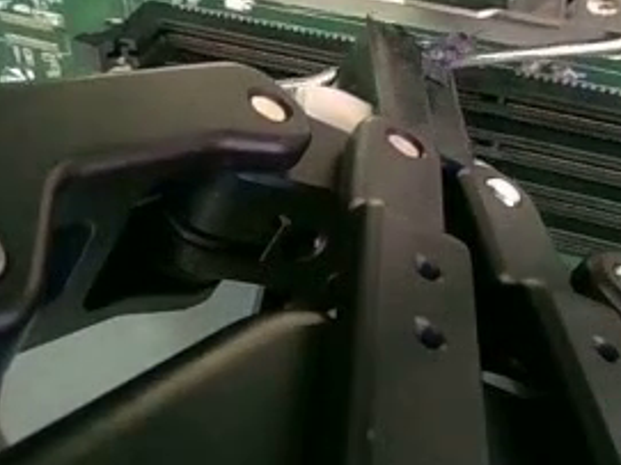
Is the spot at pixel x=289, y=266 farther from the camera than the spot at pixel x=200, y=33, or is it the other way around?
Between the spot at pixel x=289, y=266 and the spot at pixel x=200, y=33, the more distant from the lens is the spot at pixel x=200, y=33.
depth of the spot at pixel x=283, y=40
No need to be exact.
The depth of the spot at pixel x=283, y=40 is 0.18 meters.
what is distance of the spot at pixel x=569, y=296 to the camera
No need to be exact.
The spot at pixel x=569, y=296 is at a depth of 0.10 meters.
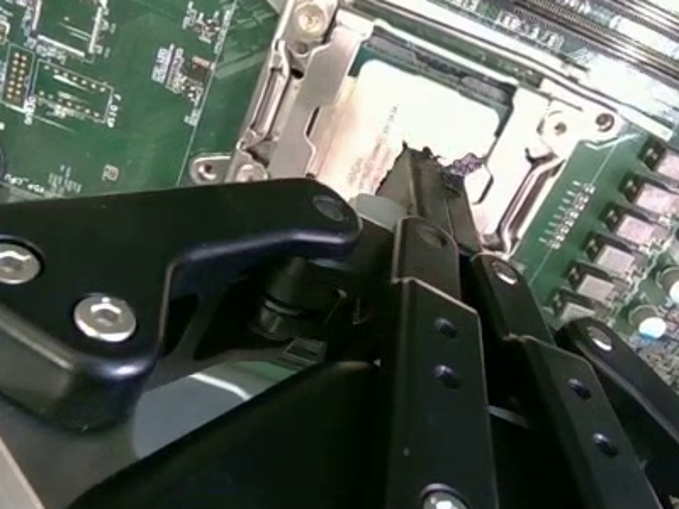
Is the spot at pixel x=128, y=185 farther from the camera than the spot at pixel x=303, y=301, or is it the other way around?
Between the spot at pixel x=128, y=185 and the spot at pixel x=303, y=301, the more distant from the lens is the spot at pixel x=128, y=185.
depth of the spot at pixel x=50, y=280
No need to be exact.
The depth of the spot at pixel x=50, y=280 is 0.07 meters.
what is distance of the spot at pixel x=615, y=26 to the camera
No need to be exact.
The spot at pixel x=615, y=26 is at a depth of 0.16 meters.
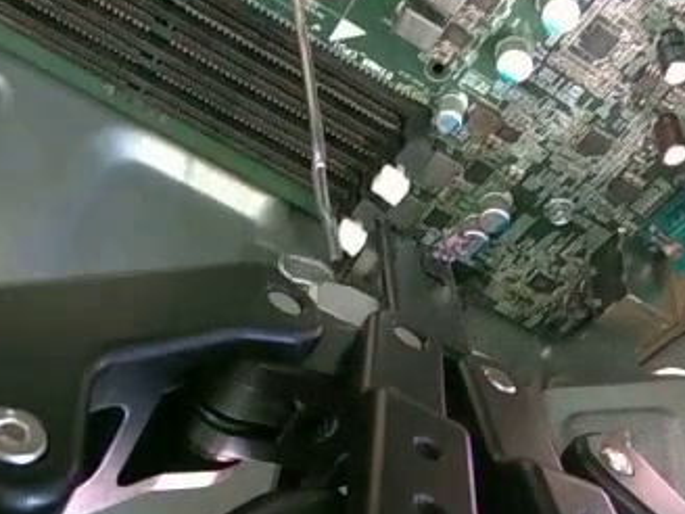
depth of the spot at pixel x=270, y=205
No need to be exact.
The depth of the spot at pixel x=270, y=205 is 0.23 meters.
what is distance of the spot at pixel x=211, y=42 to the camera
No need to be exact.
The spot at pixel x=211, y=42 is at a depth of 0.21 meters.
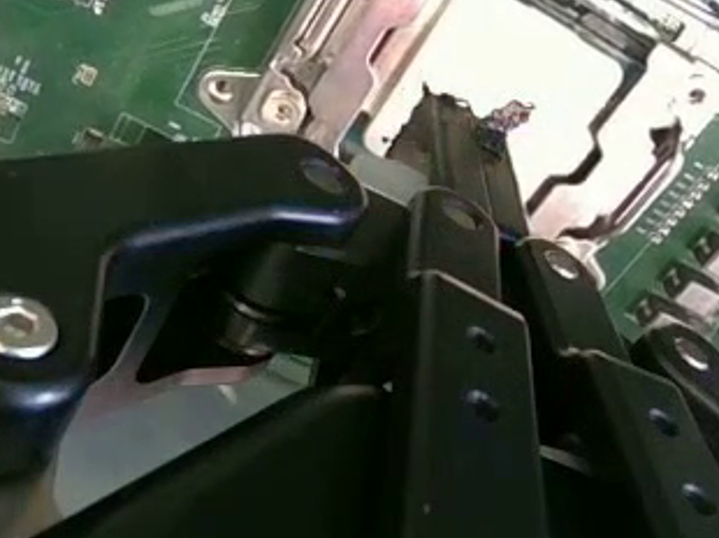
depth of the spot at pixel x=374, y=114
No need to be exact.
The depth of the spot at pixel x=374, y=114 is 0.18 meters.
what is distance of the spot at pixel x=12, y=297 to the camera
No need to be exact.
The spot at pixel x=12, y=297 is at a depth of 0.08 meters.
